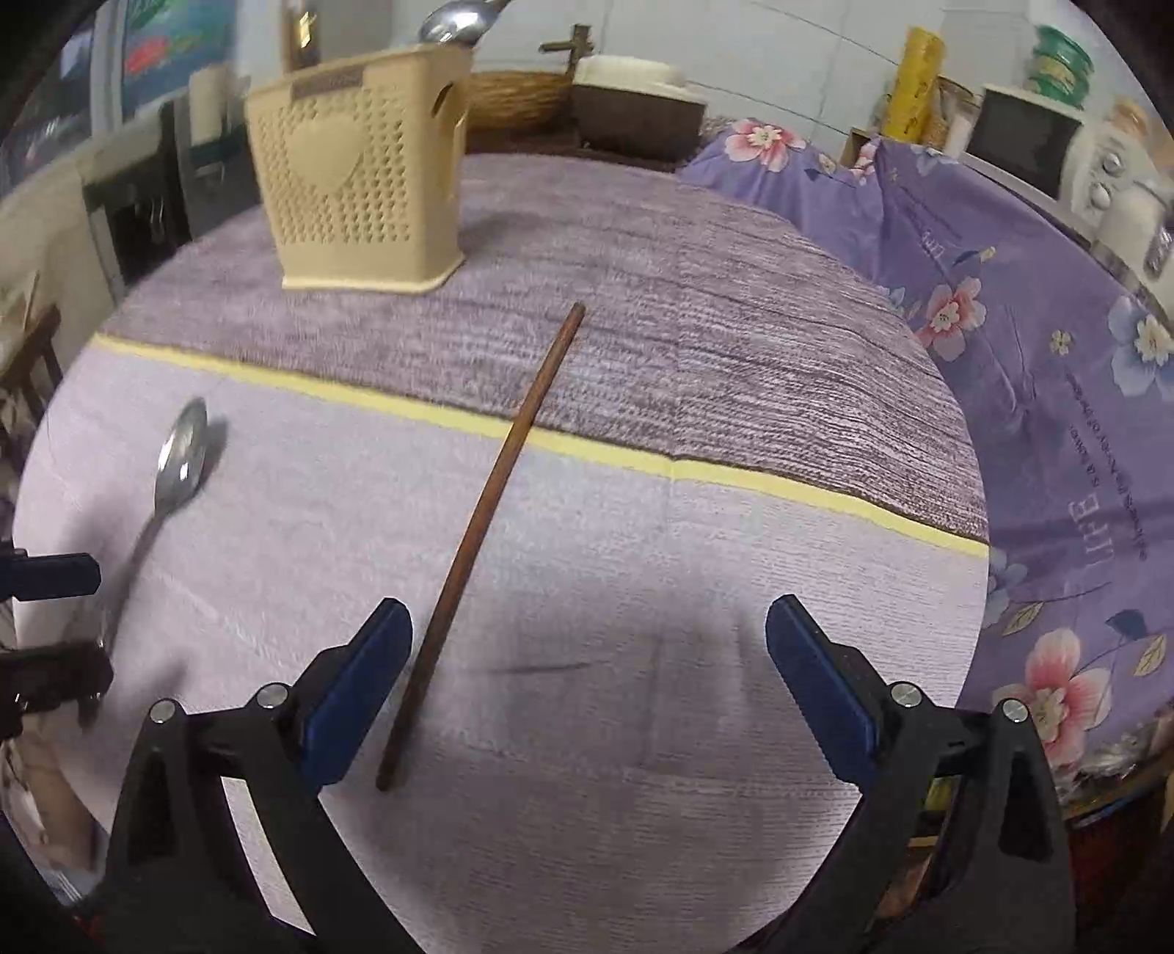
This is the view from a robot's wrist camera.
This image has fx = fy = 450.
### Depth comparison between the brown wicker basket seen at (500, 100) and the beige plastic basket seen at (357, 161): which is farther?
My answer is the brown wicker basket.

